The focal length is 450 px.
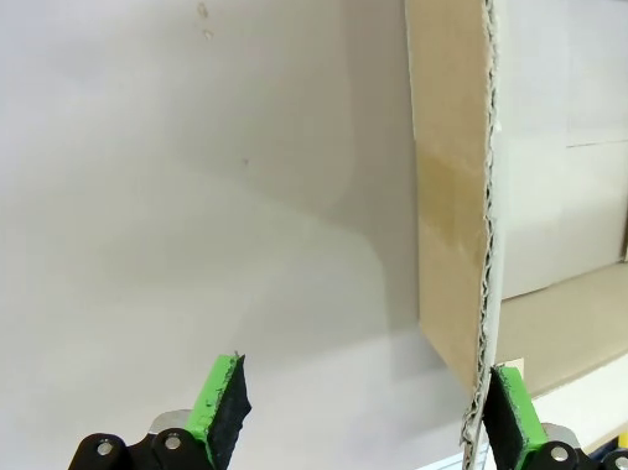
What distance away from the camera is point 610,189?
12.81 inches

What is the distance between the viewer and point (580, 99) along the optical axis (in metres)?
0.29

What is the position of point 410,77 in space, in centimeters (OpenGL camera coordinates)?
(5.8, 9.7, -26.1)

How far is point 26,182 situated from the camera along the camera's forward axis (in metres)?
0.23

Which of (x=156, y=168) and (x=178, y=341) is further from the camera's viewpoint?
(x=178, y=341)

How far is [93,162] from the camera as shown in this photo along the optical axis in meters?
0.24

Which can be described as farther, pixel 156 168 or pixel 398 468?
pixel 398 468

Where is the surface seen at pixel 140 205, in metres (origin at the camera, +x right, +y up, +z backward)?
(-0.104, 0.018, -0.257)

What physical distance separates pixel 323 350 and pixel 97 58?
248mm

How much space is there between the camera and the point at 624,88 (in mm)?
292

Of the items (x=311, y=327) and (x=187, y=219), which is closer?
(x=187, y=219)

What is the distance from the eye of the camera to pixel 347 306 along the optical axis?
0.31 m

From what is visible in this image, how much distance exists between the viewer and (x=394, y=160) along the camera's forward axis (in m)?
0.28

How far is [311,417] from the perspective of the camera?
0.35m

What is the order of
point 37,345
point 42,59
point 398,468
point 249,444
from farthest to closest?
point 398,468 > point 249,444 > point 37,345 > point 42,59

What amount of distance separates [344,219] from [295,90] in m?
0.09

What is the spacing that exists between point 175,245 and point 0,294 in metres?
0.13

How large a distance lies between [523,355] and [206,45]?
0.28m

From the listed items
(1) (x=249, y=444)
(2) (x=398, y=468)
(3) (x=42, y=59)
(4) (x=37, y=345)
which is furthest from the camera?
(2) (x=398, y=468)

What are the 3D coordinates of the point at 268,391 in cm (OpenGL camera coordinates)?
(-3.6, -11.8, -32.6)

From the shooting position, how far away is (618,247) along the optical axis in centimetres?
35.3

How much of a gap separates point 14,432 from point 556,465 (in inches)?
15.29

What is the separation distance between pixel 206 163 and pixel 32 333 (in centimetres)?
17.2
